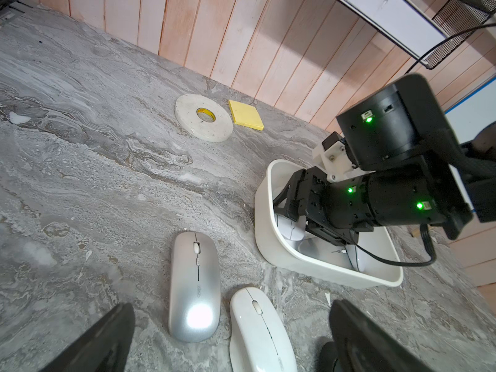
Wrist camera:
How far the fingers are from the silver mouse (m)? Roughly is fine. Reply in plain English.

The gap from the gripper tips to the silver mouse is around 0.14 m.

